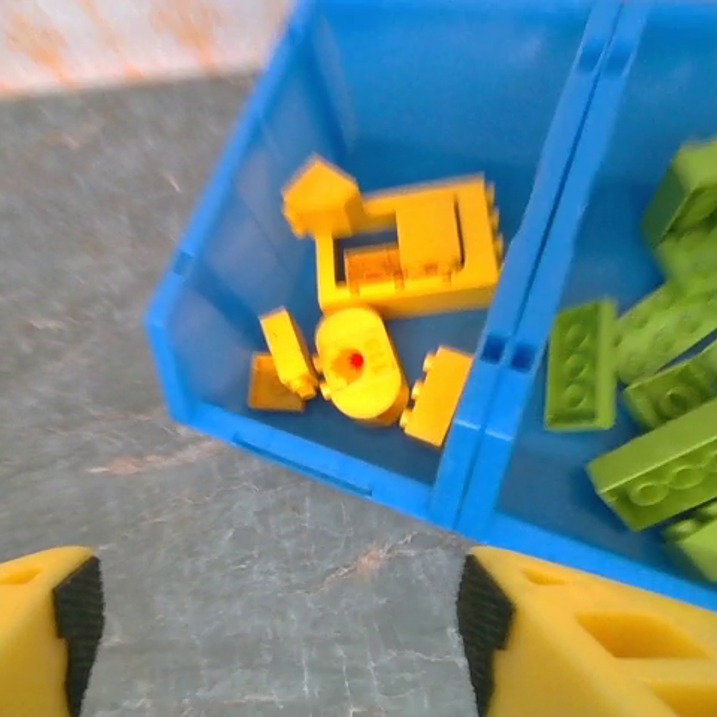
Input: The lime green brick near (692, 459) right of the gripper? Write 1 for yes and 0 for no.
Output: 1
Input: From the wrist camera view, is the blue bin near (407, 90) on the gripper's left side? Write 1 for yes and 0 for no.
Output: 0
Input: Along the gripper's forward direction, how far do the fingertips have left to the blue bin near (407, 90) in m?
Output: Approximately 0.298 m.
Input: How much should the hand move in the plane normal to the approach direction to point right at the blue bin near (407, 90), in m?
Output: 0.074 m to the right; 0.062 m up.
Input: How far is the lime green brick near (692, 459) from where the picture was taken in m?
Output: Approximately 0.248 m.
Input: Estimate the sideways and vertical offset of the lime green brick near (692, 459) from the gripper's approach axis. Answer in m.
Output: 0.178 m to the right; 0.077 m down.
